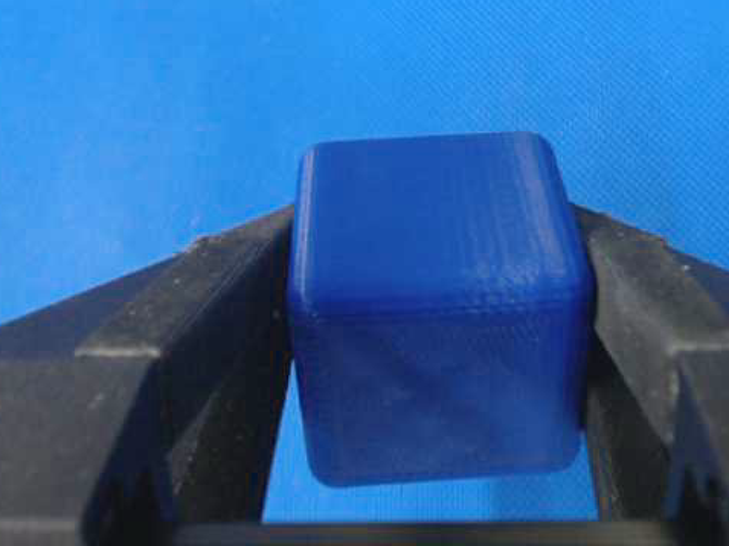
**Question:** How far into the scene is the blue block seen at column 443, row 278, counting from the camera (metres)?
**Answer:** 0.111 metres.

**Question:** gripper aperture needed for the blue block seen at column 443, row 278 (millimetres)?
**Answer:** 34 millimetres.

